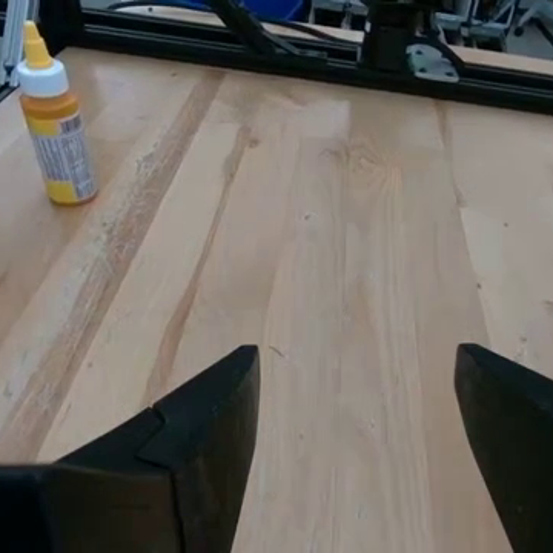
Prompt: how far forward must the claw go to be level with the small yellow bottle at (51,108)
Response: around 9 inches

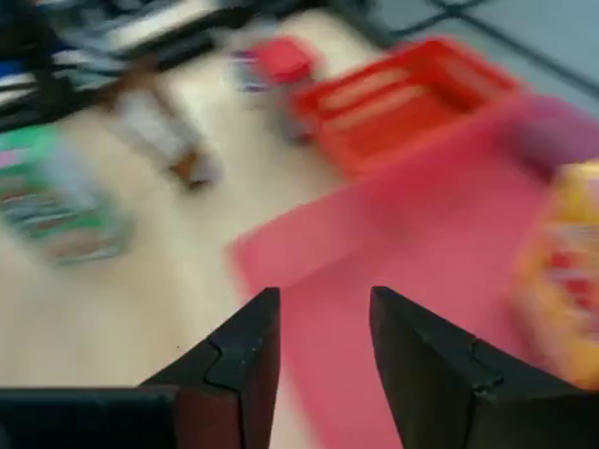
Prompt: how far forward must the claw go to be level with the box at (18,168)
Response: around 7 inches

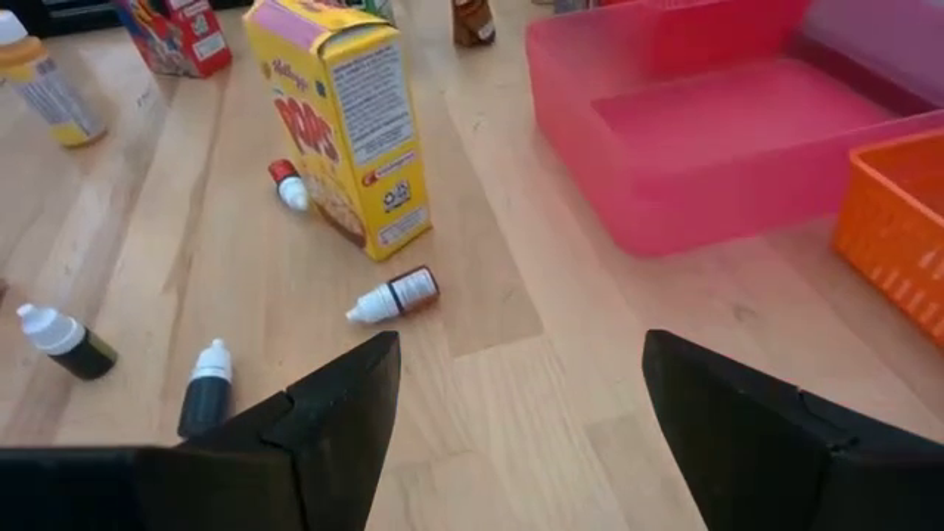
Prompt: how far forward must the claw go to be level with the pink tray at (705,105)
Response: around 11 inches

